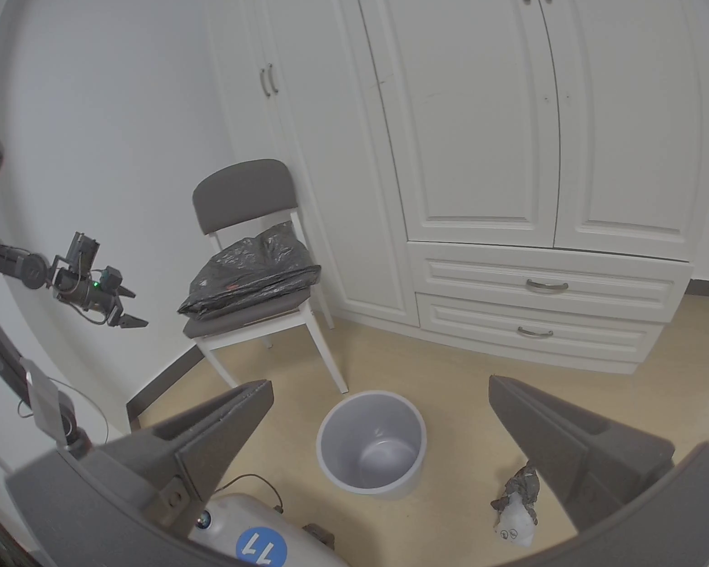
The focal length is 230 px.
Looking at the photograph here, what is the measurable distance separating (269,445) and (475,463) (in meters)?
0.633

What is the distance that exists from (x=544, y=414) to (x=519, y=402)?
0.013 meters

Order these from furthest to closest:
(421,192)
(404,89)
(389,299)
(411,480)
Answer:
(389,299) → (421,192) → (404,89) → (411,480)

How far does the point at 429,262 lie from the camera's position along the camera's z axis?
0.671 m

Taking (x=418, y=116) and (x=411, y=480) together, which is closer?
(x=411, y=480)

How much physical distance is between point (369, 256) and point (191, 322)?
59.7 centimetres

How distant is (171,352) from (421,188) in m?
1.355

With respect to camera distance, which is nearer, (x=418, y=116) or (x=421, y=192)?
(x=418, y=116)

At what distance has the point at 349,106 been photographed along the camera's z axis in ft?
1.758

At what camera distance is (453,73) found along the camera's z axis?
14.17 inches

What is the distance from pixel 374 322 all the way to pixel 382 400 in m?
0.520

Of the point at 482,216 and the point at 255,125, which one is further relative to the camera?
the point at 255,125

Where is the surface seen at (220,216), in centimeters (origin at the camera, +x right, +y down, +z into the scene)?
(-49.5, -23.7, 78.3)

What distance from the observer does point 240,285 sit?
23.46 inches

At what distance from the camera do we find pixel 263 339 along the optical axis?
1.114 metres

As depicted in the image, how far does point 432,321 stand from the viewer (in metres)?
0.816

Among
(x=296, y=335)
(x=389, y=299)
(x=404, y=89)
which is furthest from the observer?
(x=296, y=335)

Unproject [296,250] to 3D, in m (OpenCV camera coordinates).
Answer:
(-0.187, -0.106, 0.750)

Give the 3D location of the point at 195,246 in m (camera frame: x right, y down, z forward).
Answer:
(-0.805, -0.171, 1.058)

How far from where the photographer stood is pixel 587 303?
437mm

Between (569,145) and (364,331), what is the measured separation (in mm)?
975

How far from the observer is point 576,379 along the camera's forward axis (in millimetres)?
545

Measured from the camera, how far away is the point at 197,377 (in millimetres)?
1039
